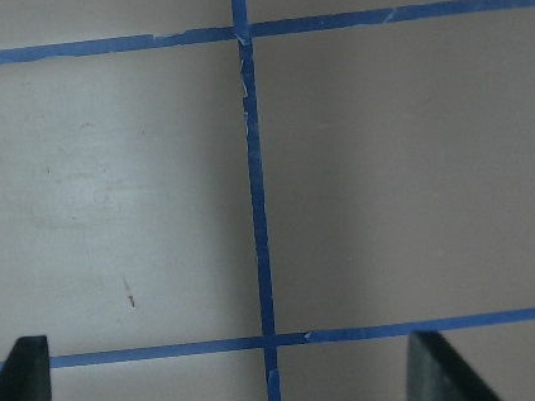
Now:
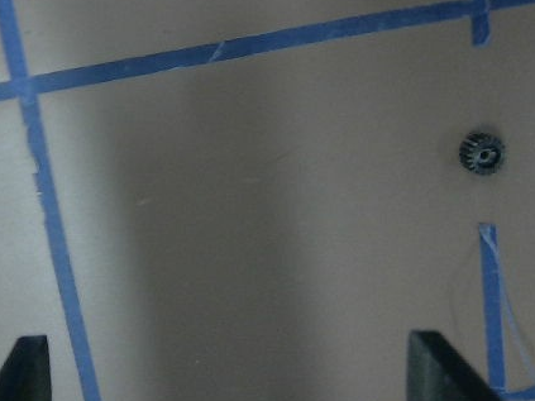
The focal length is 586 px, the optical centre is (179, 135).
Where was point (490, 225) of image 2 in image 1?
out of view
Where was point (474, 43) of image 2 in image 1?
out of view
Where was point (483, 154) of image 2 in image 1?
out of view
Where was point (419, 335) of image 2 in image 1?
on the gripper
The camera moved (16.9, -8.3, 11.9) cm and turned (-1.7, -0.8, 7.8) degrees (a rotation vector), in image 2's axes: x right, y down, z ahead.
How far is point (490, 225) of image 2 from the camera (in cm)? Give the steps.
In image 1: out of view, so can't triangulate
Depth ~ 31.1 cm
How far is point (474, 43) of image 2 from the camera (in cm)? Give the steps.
In image 1: out of view, so can't triangulate
Depth ~ 29.0 cm
